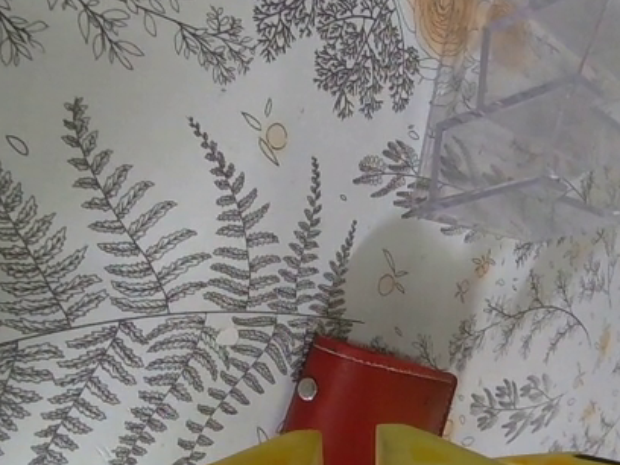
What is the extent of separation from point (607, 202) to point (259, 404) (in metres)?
0.256

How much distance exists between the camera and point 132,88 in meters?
0.139

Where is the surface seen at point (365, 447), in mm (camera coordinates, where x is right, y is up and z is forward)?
(18, -68, 186)

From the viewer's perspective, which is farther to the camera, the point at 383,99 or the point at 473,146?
the point at 473,146

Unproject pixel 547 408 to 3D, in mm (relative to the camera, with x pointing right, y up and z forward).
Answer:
(136, -100, 329)

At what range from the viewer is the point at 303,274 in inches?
7.26

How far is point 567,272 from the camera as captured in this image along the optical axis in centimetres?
31.7

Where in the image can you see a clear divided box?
(563, 72)

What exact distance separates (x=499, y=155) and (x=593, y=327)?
17.8 centimetres

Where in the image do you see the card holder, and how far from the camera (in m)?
(373,391), 0.185 m

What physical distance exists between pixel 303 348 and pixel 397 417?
0.131 feet

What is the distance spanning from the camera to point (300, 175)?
0.177 metres

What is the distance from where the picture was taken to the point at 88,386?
143 mm

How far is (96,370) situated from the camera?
14.4 cm

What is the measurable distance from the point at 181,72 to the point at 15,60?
37mm

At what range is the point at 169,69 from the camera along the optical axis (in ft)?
0.472

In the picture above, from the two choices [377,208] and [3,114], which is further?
[377,208]

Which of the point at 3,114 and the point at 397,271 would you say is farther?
the point at 397,271

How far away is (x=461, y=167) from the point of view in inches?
8.97
